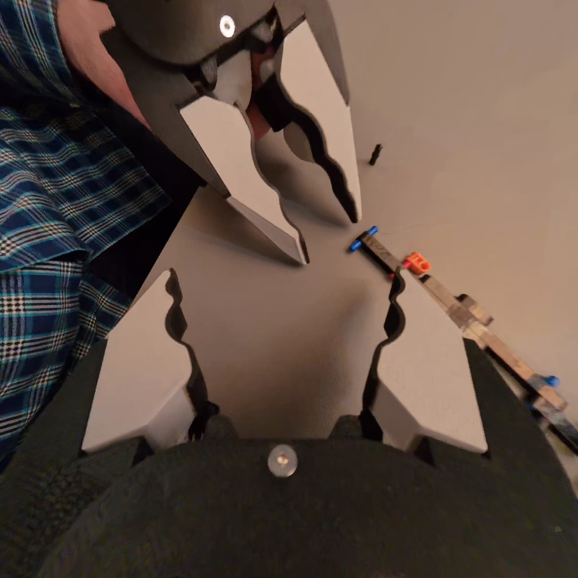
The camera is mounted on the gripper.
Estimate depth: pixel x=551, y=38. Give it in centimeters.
22.6
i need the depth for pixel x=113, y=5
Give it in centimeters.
8.9
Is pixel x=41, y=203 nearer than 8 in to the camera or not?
Yes.
